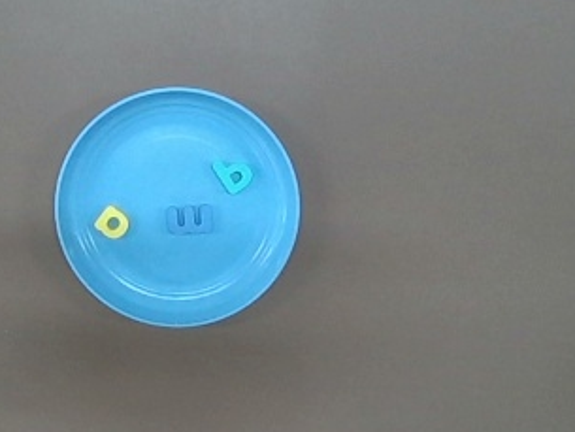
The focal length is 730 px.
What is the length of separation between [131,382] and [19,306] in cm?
11.9

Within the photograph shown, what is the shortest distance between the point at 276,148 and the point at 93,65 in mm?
163

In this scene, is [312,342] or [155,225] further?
[312,342]

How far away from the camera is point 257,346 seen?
647 millimetres

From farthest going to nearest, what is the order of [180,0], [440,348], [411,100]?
[440,348] → [411,100] → [180,0]

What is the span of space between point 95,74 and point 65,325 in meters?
0.218

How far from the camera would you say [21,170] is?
0.587m

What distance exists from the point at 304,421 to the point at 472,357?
159mm

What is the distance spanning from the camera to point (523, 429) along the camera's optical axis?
698 mm

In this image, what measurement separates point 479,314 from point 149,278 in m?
0.290

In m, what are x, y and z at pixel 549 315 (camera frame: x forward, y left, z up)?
(0.679, -0.226, -0.088)

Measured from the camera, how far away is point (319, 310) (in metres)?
0.648

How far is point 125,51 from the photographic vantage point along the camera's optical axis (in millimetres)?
580

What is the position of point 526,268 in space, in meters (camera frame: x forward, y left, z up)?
(0.666, -0.203, -0.046)

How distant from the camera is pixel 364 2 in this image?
1.970 ft

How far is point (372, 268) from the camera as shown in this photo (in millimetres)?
647

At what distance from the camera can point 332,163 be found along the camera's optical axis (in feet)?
2.045

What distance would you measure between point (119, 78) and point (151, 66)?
0.091ft

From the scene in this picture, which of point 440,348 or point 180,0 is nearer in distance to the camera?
point 180,0

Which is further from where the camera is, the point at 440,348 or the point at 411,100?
the point at 440,348

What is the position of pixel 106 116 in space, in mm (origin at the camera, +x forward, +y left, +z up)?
(564, 143, 79)

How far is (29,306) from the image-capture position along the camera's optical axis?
2.003 ft

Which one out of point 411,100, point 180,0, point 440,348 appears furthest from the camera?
point 440,348
